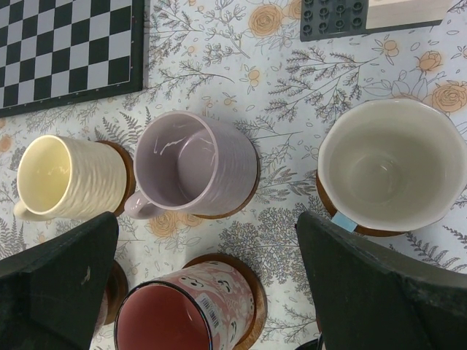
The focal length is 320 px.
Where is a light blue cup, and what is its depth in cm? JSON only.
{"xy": [392, 164], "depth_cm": 28.2}
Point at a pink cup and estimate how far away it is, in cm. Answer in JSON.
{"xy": [181, 310], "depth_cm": 24.8}
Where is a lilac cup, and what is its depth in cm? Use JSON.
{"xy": [192, 164], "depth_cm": 37.5}
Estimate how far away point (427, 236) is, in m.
0.281
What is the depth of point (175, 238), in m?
0.382
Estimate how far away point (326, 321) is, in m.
0.113
